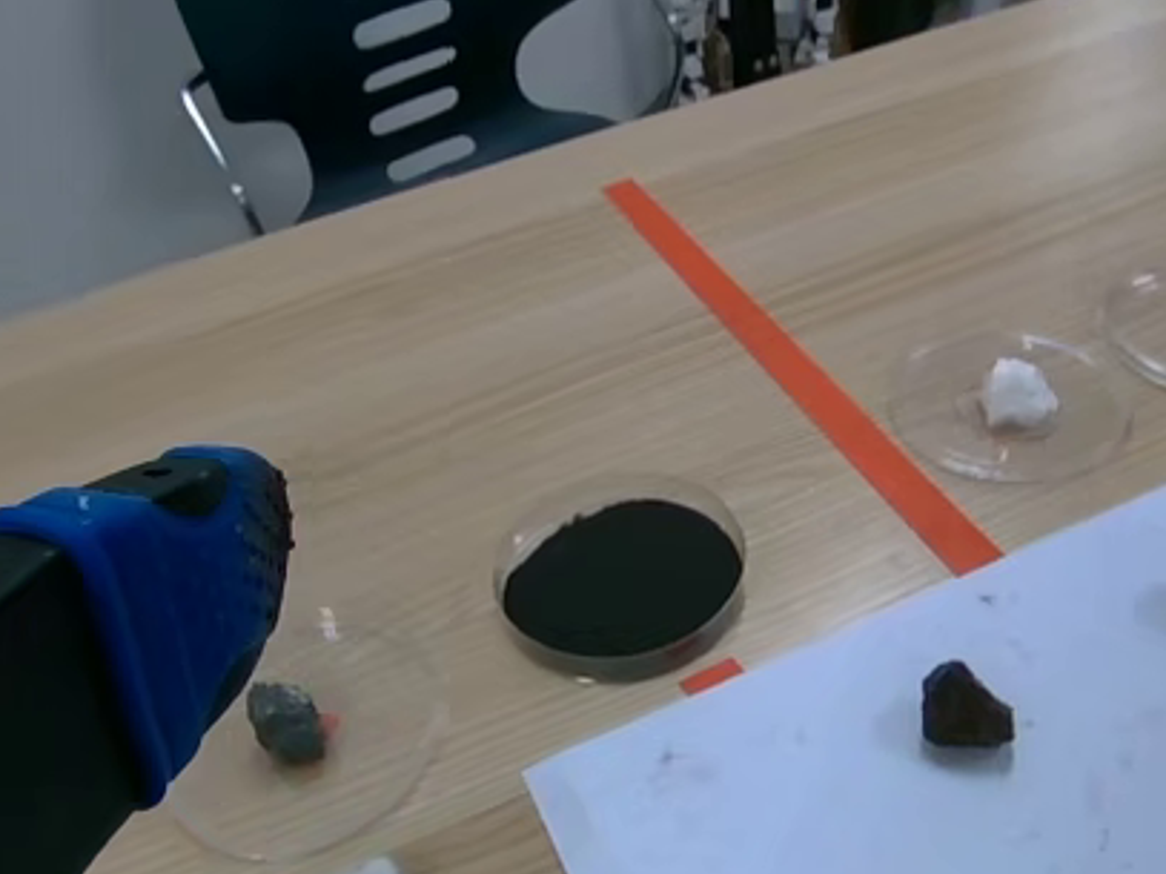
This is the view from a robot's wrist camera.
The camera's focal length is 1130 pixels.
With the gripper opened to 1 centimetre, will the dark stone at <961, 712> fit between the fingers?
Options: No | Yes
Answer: No
